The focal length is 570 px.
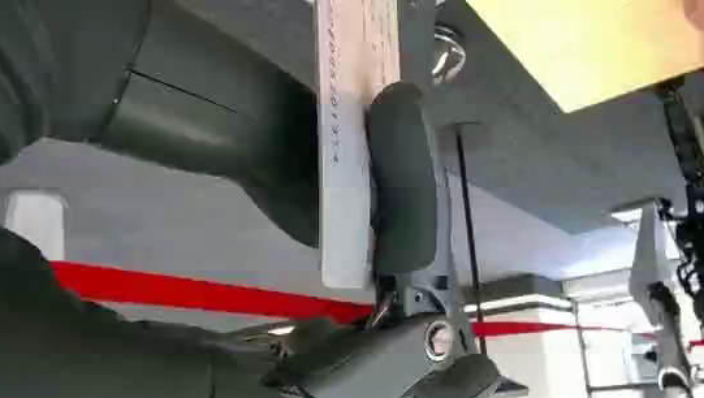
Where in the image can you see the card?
(355, 86)

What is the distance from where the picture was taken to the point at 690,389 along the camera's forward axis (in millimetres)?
1613

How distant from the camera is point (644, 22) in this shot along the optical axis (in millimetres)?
451

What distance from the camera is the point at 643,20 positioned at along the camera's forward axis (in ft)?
1.470

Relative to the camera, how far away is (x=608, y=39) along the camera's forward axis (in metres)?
0.469

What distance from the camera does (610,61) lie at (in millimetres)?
503

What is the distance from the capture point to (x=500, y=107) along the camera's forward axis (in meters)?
2.159
